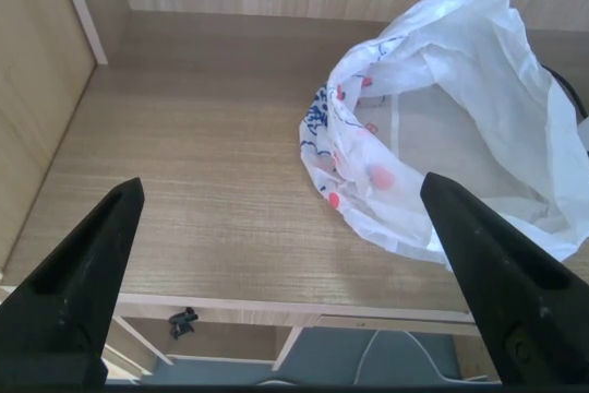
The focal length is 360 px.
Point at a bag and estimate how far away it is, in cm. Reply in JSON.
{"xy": [444, 130], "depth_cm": 42.9}
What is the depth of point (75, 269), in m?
0.086
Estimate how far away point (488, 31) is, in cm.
38.3
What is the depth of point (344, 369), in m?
0.886
